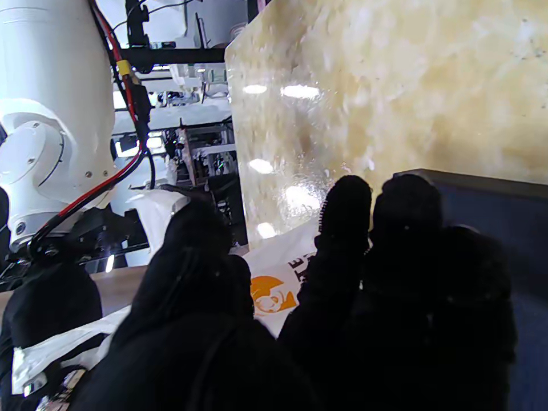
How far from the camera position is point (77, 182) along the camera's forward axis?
338 mm

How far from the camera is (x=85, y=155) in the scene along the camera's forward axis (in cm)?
34.3

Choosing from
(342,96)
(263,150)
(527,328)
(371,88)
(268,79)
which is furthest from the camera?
(263,150)

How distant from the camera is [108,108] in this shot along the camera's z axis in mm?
365

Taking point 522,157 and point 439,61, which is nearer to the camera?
point 522,157

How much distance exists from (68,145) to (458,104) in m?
0.365

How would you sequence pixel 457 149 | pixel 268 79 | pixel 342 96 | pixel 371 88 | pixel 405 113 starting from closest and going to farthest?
pixel 457 149, pixel 405 113, pixel 371 88, pixel 342 96, pixel 268 79

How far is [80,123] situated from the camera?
34.1 centimetres

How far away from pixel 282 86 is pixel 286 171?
0.133 m

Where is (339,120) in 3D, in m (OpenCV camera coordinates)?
(0.072, -0.093, 0.338)

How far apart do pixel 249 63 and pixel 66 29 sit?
34.2 centimetres

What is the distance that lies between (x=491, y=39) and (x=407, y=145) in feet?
0.298

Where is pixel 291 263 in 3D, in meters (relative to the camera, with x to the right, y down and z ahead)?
(0.016, 0.050, 0.267)

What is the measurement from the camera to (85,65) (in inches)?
13.67

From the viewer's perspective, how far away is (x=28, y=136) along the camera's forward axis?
33.4 centimetres

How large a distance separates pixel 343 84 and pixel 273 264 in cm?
19.6

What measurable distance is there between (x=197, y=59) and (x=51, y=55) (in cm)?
64.5

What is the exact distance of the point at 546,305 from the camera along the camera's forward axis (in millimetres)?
141

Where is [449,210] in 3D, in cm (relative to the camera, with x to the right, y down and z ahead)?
(10.8, 0.3, 18.5)

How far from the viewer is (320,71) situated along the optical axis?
0.359m

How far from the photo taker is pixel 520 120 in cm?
16.2

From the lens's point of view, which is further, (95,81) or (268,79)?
(268,79)

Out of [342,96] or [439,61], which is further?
[342,96]
